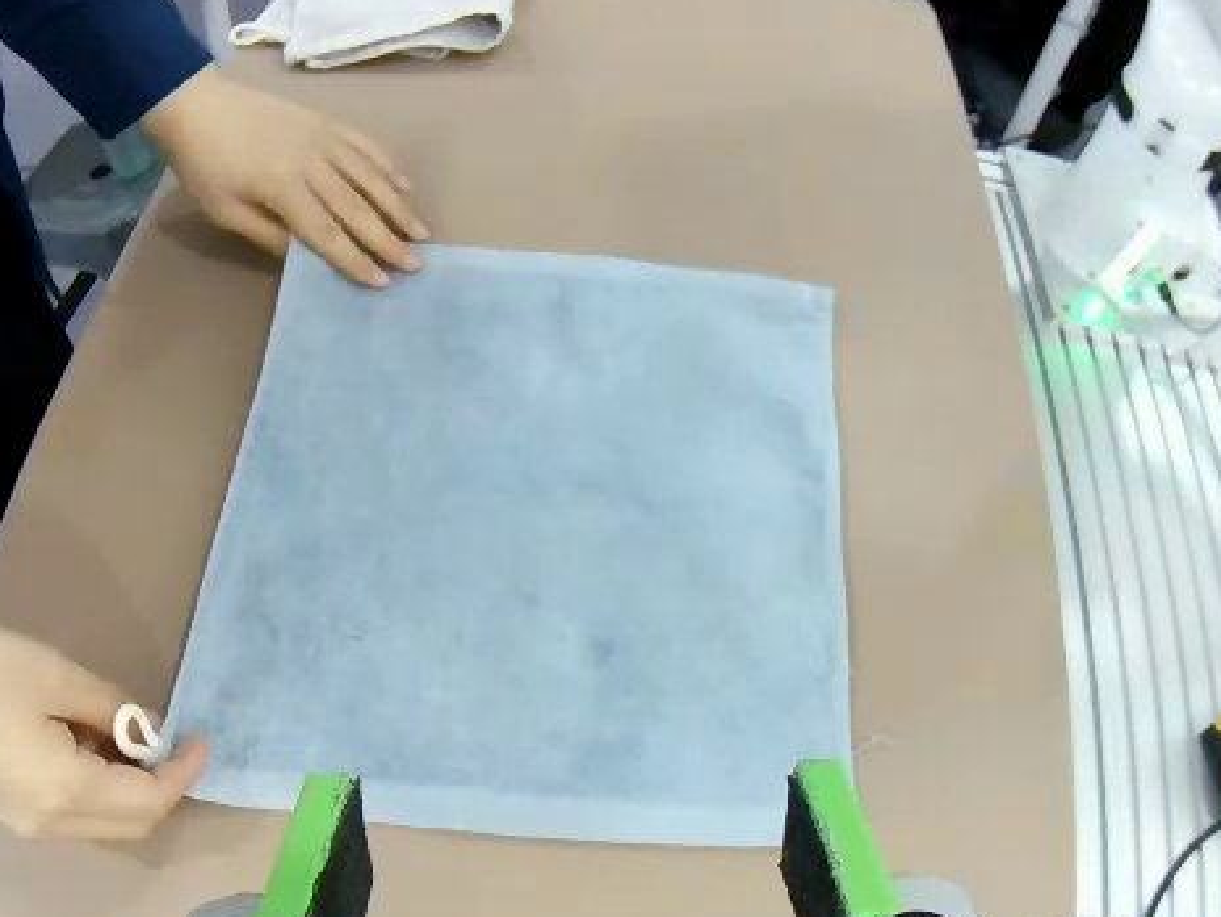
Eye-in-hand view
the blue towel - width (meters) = 0.329
